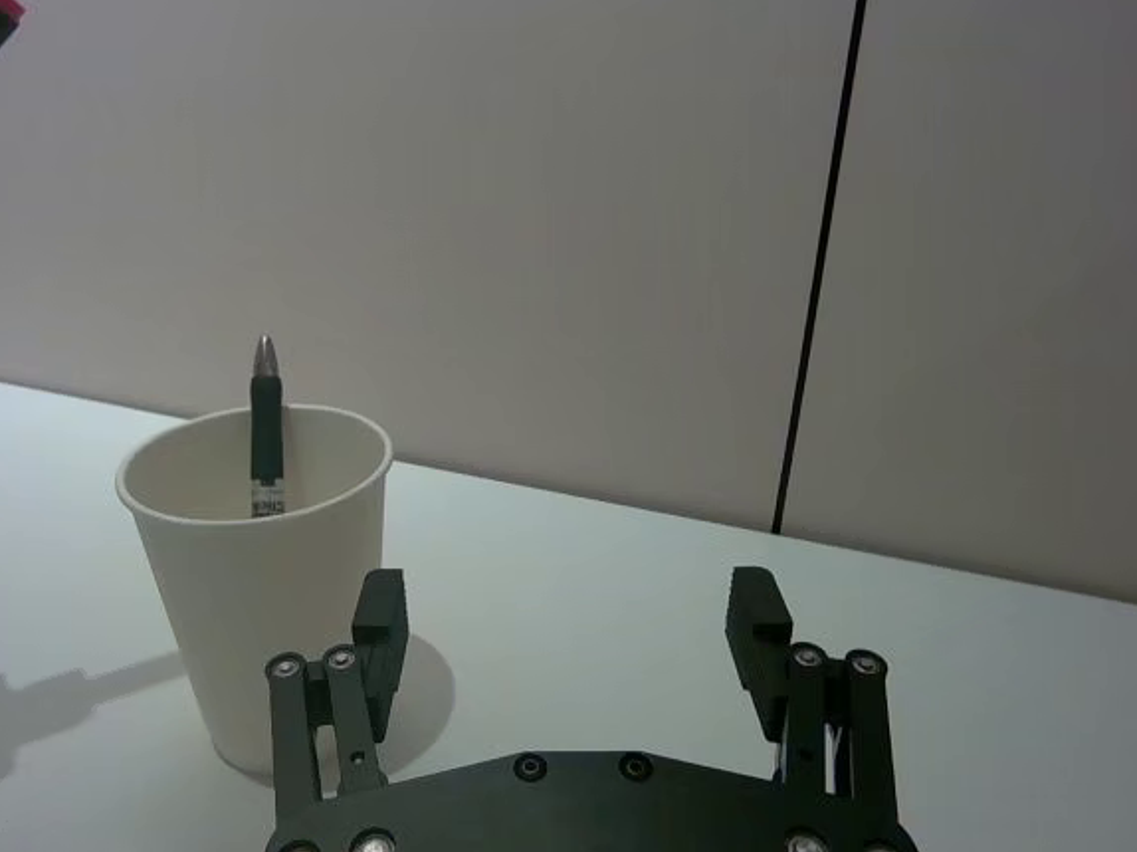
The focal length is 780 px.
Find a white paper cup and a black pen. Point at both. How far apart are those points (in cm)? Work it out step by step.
White paper cup: pixel (252, 589), depth ≈ 23.2 cm
Black pen: pixel (266, 385), depth ≈ 28.8 cm
Gap in the image plane ≈ 6.5 cm
Depth gap = 28.8 - 23.2 = 5.6 cm
Straight-line distance = √(gap in the image plane² + depth gap²) = √(6.5² + 5.6²) = 8.6 cm
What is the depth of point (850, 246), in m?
0.371
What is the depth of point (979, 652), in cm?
34.7
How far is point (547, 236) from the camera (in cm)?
42.5
